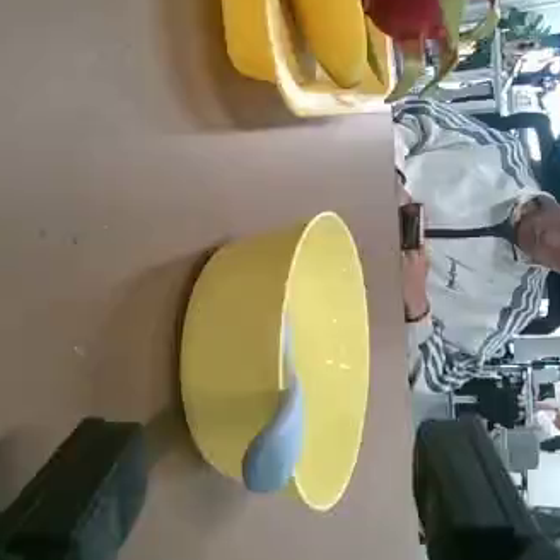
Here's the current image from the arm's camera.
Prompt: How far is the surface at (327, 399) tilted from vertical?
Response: 30°

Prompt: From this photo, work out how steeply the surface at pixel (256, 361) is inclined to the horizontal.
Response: 74°

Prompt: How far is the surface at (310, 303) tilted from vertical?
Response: 33°

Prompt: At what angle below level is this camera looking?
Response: 22°

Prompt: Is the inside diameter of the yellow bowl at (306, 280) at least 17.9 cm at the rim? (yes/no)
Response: no

